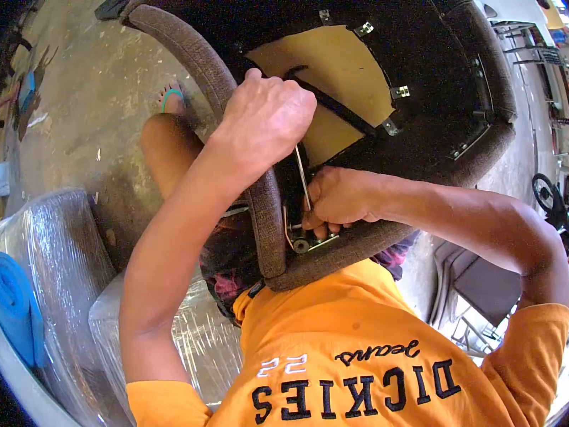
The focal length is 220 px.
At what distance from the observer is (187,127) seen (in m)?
0.367

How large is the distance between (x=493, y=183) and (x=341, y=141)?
5.170ft

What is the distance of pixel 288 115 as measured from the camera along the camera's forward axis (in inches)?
7.21

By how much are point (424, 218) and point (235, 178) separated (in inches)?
7.17

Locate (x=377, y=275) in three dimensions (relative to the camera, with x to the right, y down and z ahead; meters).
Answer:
(0.145, 0.098, 0.311)

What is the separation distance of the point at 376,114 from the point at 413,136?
128 mm

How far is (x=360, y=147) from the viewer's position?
1.769 feet

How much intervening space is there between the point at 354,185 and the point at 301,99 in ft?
0.328

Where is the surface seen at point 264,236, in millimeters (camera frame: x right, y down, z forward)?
(-24, 27, 260)

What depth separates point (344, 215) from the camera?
0.760ft

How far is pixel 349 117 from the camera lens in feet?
1.696

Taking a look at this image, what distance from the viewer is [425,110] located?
47.3cm

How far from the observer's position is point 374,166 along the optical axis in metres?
0.554

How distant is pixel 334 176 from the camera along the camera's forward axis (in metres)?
0.237

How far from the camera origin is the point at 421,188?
179mm

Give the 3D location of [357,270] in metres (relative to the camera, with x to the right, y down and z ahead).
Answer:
(0.107, 0.085, 0.305)
